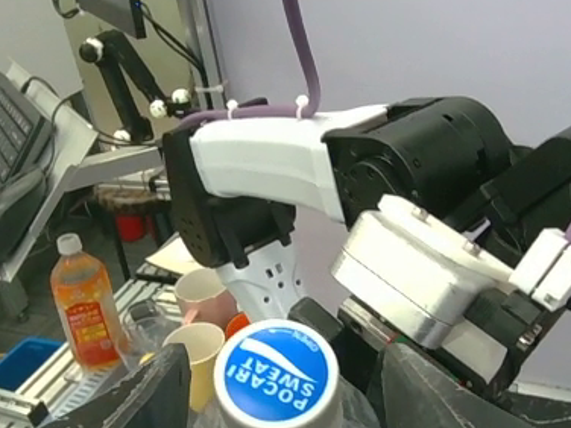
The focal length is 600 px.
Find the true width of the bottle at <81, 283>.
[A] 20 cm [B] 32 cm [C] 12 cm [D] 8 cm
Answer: D
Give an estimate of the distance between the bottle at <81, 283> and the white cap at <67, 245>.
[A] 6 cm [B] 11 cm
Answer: A
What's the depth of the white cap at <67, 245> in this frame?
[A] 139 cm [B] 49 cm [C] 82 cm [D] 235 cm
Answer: C
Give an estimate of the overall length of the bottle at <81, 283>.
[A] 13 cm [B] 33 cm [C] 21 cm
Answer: C
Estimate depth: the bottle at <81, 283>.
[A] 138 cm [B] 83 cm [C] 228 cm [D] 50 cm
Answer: B
